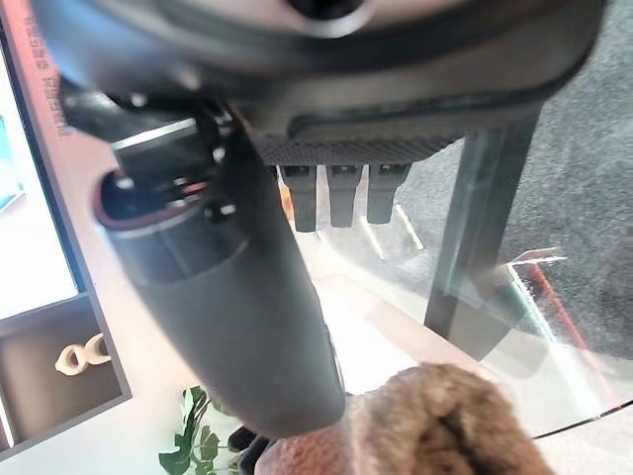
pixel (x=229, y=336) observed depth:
0.070 meters
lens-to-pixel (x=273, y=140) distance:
0.071 meters
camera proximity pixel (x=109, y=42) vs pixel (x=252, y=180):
pixel (x=109, y=42)
